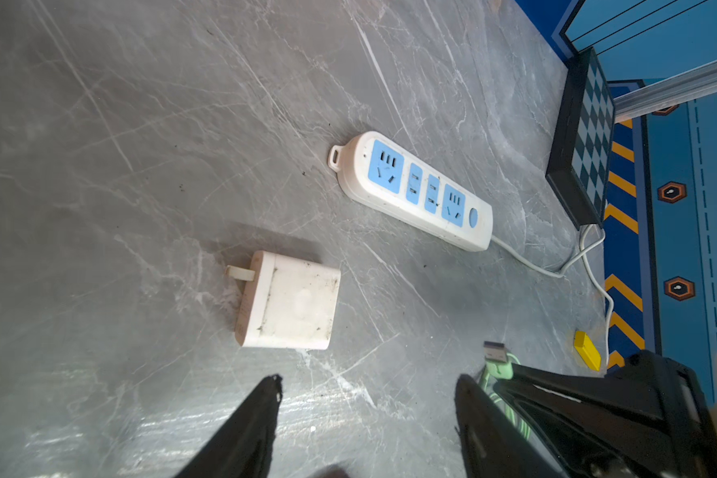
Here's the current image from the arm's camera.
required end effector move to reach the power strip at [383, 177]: 1cm to the right, then 3cm up, then 16cm forward.
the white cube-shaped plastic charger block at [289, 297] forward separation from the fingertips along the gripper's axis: 7cm.
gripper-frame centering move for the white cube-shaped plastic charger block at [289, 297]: 5cm to the left, then 2cm down.
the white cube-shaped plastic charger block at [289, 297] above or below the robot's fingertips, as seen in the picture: Above.
